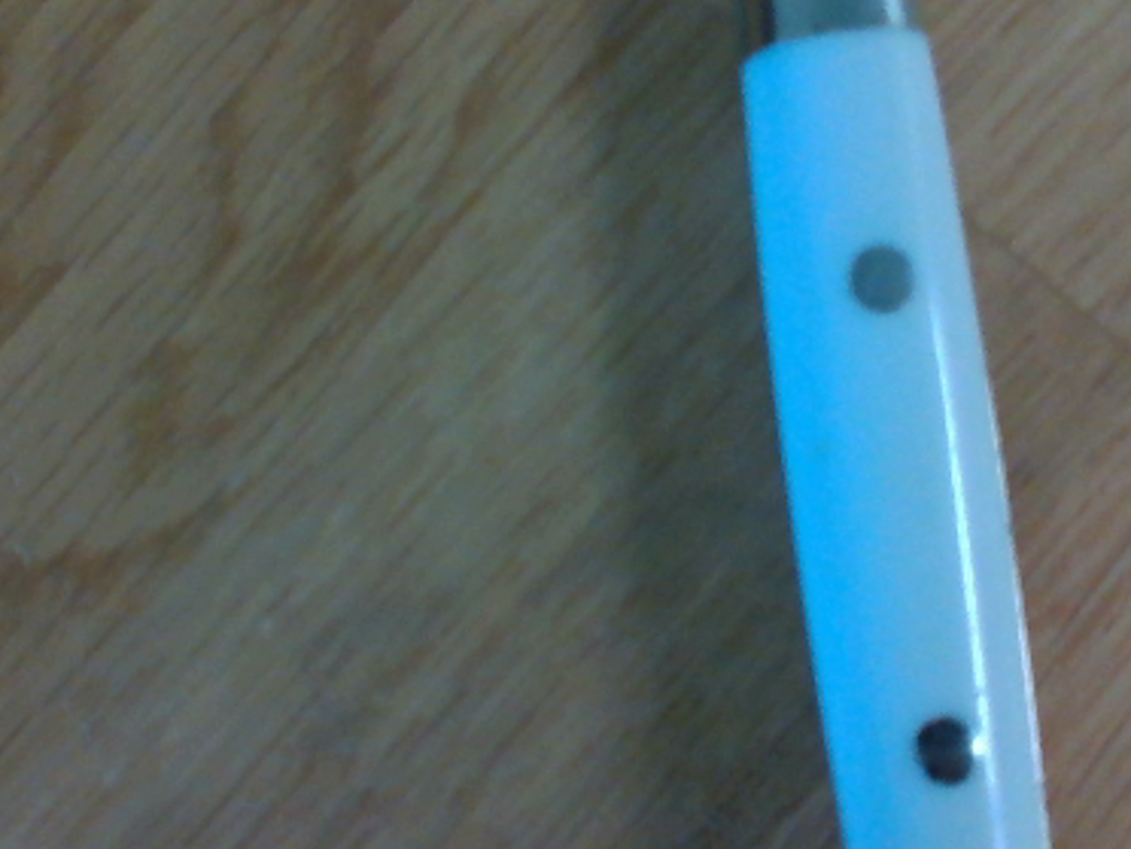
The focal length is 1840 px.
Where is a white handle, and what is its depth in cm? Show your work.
Pixel: (889, 436)
Edge pixels: (798, 544), (1006, 515)
Span in pixels = √((1006 − 798)² + (544 − 515)²) = 210 px
Physical span ≈ 1.5 cm
Distance from the camera = focal length × physical span / span in pixels = 1840 × 1.5 / 210 = 13.1 cm
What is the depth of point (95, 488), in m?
0.154
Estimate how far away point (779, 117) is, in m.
0.138
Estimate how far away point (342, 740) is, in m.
0.151
